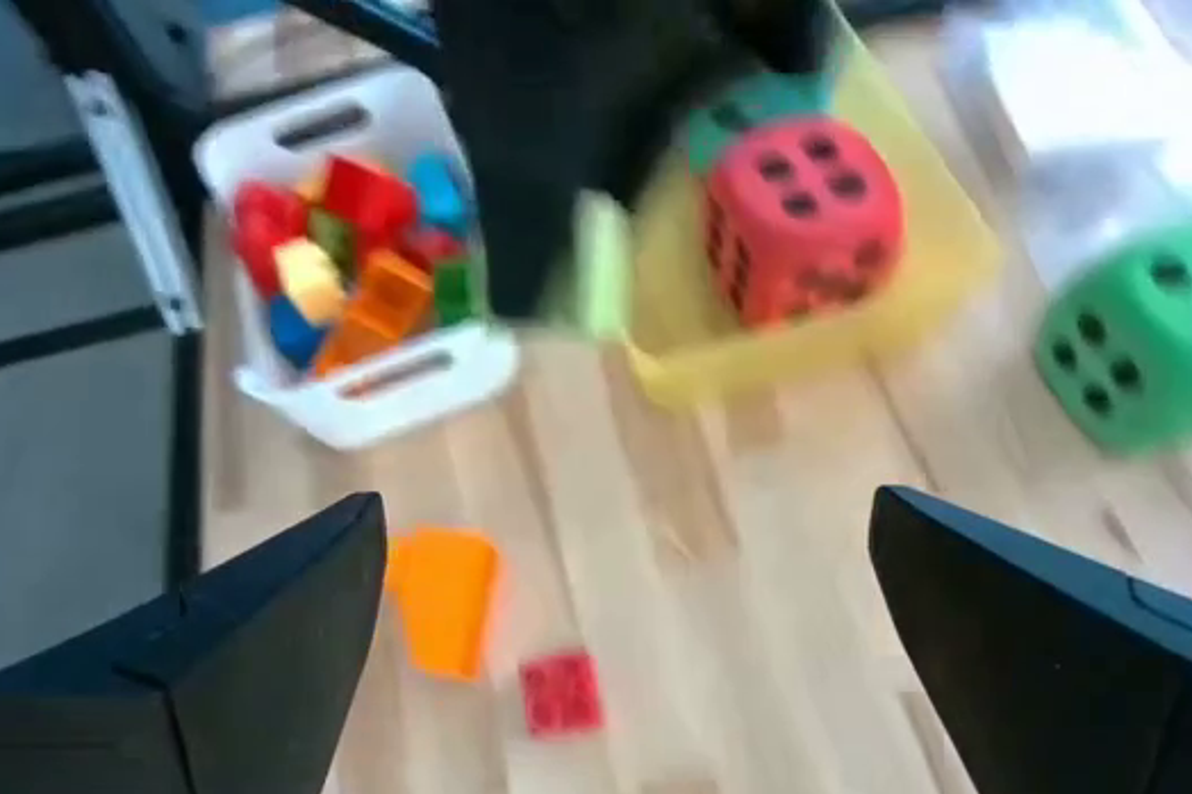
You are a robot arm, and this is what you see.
What's the grasp width for the small red block at <560, 688>?
Answer:
32 millimetres
